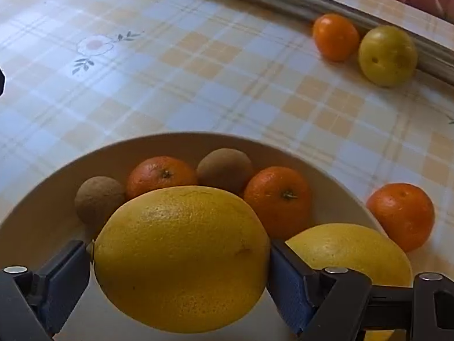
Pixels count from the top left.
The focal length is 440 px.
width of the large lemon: 52 mm
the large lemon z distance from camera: 117 mm
